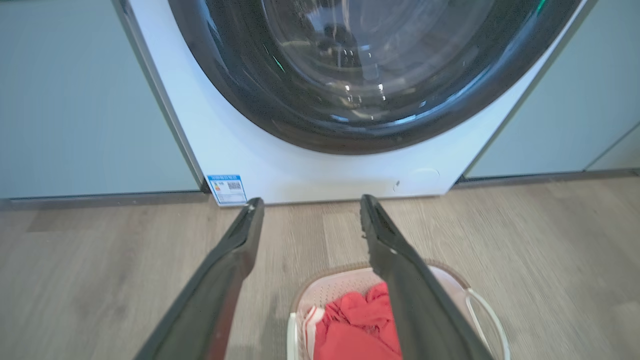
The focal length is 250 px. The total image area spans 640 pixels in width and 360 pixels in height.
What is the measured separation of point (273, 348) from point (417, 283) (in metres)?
0.491

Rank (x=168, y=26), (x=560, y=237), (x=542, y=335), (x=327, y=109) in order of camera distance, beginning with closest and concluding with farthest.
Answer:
(x=168, y=26) → (x=327, y=109) → (x=542, y=335) → (x=560, y=237)

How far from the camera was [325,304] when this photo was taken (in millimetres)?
450

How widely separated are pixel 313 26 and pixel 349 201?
445 millimetres

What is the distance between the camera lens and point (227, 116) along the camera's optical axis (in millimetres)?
396

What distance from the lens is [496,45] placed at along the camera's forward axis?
328 millimetres

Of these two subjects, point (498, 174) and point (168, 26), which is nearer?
point (168, 26)

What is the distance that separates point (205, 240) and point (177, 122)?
299 millimetres

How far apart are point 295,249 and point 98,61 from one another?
482mm

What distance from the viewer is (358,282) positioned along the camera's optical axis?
438 mm

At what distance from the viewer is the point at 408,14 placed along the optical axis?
32.9 centimetres

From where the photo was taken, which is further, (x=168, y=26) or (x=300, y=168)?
(x=300, y=168)

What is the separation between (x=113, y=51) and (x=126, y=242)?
1.474 feet

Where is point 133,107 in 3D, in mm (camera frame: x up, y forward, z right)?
(104, 377, -291)

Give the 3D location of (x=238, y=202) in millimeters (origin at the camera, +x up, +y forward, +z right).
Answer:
(-70, 595, -196)

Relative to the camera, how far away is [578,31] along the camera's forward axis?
363 mm

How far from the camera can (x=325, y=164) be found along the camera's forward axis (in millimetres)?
514

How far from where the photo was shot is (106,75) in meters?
0.332

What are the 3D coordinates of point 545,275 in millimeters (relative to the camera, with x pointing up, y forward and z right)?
(-246, 567, 547)

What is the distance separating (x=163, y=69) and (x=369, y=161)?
1.283 ft

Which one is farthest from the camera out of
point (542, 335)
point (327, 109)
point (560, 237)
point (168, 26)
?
point (560, 237)

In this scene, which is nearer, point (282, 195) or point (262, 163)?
point (262, 163)

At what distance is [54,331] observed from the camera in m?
0.438
